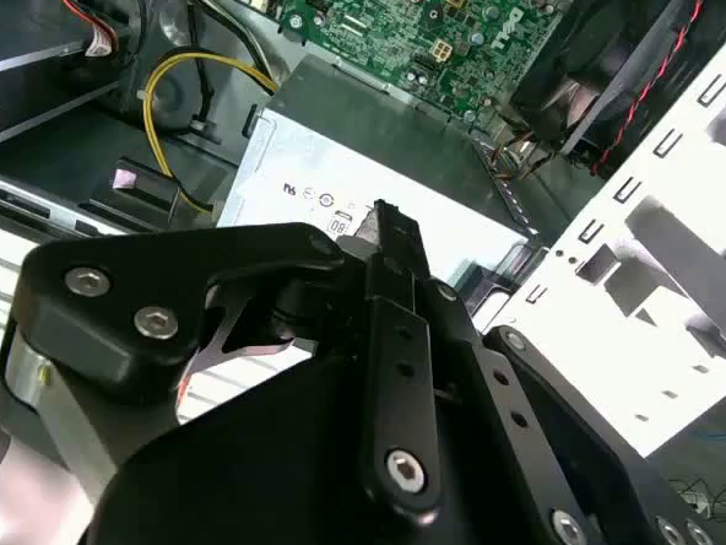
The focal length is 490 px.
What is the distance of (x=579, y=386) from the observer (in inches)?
19.45

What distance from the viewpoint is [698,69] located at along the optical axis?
17.8 cm

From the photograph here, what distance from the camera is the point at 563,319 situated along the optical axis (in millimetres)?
449

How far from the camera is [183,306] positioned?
0.081 meters

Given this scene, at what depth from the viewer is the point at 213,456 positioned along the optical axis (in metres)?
0.064

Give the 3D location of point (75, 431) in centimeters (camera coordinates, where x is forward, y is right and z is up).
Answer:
(7.1, -4.3, -2.4)

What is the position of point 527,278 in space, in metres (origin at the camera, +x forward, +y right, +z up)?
(0.225, 0.076, -0.002)

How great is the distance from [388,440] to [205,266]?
4.8 cm

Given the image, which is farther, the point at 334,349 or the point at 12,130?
the point at 12,130

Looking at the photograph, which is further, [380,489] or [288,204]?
[288,204]

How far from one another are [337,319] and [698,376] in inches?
20.04

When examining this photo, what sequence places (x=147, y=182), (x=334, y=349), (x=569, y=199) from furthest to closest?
(x=569, y=199) > (x=147, y=182) > (x=334, y=349)

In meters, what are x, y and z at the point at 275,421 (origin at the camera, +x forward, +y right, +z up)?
(0.073, -0.013, -0.022)

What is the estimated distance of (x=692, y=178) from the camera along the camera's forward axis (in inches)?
14.40

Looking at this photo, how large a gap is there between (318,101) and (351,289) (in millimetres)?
156

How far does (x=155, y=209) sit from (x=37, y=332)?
167 millimetres

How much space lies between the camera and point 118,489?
0.055 metres

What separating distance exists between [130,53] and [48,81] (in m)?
0.092

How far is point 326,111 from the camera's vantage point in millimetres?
236

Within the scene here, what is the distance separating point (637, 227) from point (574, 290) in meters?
0.073

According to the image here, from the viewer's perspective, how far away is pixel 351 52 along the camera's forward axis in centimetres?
31.7

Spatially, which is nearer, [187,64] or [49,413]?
[49,413]

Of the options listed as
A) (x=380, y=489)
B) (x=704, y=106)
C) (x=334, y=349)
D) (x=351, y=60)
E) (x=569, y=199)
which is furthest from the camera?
(x=351, y=60)
